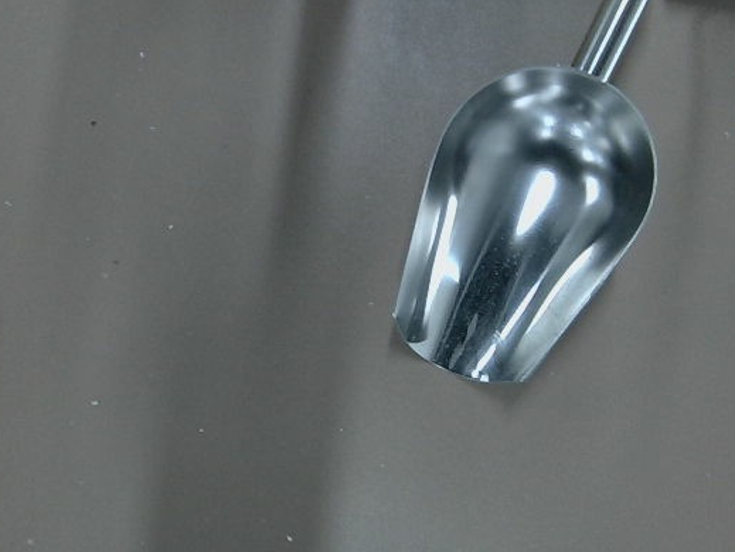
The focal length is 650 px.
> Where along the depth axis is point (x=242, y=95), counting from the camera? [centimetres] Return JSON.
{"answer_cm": 33.2}
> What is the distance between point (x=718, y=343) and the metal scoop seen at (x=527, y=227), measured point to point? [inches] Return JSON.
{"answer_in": 4.4}
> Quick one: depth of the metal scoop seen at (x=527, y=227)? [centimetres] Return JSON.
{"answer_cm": 29.7}
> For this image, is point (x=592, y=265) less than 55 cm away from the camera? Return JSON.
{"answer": true}
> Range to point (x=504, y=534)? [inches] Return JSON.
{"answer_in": 12.2}
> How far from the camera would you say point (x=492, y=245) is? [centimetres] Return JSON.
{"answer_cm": 29.8}
